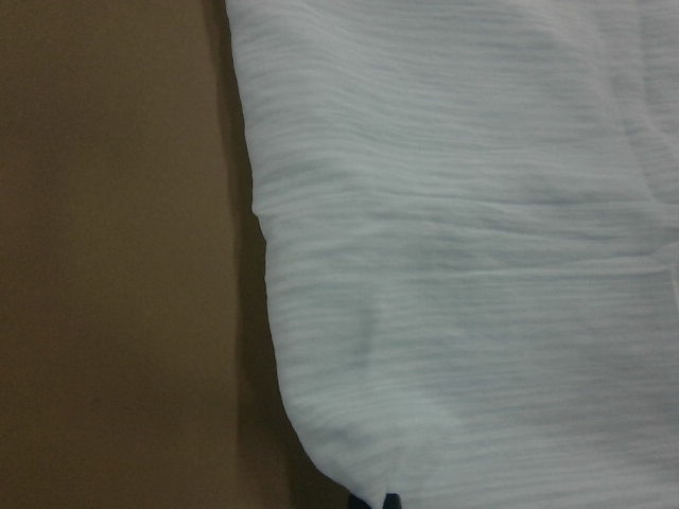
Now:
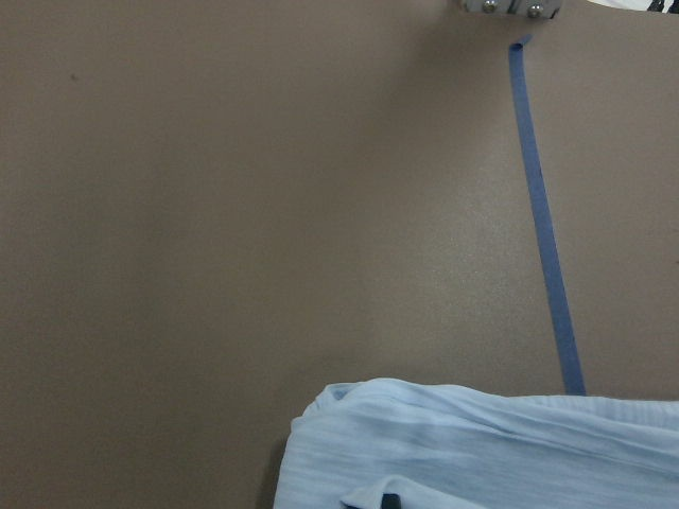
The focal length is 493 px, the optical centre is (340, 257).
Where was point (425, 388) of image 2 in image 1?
out of view
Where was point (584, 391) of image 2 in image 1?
out of view
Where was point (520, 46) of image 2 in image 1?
out of view
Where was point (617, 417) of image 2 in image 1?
out of view
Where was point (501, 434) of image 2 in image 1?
out of view
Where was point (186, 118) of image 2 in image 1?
out of view
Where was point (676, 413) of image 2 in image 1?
out of view
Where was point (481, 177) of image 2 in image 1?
out of view
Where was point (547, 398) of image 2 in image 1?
out of view
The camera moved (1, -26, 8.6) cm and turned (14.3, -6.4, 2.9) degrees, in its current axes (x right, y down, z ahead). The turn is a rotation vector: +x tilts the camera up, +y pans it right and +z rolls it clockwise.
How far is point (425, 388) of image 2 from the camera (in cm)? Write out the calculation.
In image 1: out of view, so can't triangulate
Estimated depth ~ 22.8 cm
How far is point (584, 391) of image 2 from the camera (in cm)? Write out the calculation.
In image 1: out of view, so can't triangulate
Estimated depth ~ 23.5 cm
